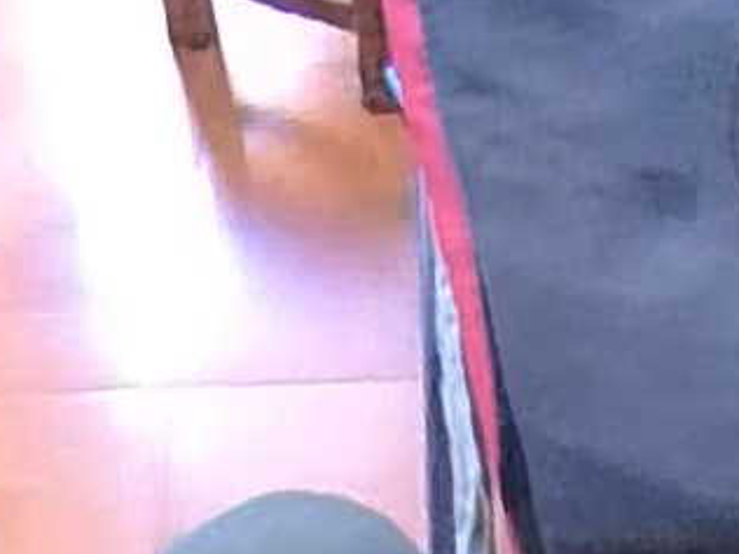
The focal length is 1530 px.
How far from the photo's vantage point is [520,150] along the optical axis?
0.554m

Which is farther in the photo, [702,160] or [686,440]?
[702,160]

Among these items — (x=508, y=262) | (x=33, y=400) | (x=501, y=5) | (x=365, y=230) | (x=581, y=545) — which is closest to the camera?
(x=581, y=545)

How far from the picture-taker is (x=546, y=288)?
1.671ft

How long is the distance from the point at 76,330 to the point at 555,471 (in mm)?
908

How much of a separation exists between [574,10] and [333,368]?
0.668 metres

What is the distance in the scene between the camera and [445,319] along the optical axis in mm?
568

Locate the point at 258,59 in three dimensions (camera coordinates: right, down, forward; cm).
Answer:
(-11.1, -21.8, 153.0)

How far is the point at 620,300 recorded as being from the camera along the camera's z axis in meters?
0.506

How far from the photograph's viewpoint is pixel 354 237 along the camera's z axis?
1.507 m

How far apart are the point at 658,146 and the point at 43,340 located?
2.785ft

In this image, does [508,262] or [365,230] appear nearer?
[508,262]

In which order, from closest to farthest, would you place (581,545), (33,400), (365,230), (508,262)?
(581,545) < (508,262) < (33,400) < (365,230)

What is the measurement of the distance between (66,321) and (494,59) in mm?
827

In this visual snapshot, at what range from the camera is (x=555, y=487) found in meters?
0.461

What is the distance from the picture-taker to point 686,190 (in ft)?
1.781

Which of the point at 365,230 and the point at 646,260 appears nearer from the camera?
the point at 646,260

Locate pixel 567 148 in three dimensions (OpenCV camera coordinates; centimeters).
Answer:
(7.2, -4.7, 55.5)

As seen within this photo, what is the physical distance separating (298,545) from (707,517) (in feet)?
0.469

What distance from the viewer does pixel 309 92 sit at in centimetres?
151.0

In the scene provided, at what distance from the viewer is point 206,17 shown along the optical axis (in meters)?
1.559

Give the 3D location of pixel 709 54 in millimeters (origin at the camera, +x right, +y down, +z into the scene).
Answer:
(130, -85, 580)

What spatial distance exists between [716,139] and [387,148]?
3.000ft
